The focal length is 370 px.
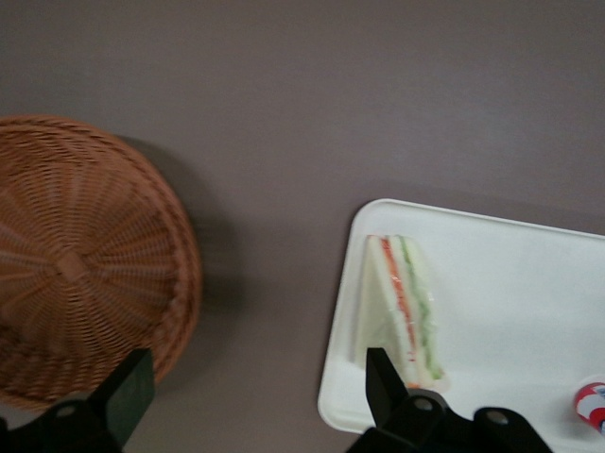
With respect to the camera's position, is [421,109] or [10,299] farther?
[10,299]

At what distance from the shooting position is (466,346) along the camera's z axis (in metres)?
0.400

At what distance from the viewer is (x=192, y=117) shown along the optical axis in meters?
0.368

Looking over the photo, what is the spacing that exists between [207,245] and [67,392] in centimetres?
20.4

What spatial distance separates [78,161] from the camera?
0.366 meters

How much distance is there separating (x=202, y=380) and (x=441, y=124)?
1.241 feet

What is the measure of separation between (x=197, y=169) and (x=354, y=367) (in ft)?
0.895

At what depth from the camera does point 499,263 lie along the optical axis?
38.4 cm

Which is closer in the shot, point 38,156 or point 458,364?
point 38,156

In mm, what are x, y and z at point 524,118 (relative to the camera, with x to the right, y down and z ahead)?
(217, -112, 361)

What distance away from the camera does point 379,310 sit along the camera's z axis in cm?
38.9

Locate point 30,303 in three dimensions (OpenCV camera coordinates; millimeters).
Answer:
(-293, 77, 389)

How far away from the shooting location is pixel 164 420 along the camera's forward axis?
0.423 meters

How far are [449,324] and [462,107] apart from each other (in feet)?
0.743

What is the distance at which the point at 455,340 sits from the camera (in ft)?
1.308

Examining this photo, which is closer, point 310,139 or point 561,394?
point 310,139

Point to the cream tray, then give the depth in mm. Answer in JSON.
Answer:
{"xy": [529, 274], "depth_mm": 385}

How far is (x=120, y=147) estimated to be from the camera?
12.70 inches
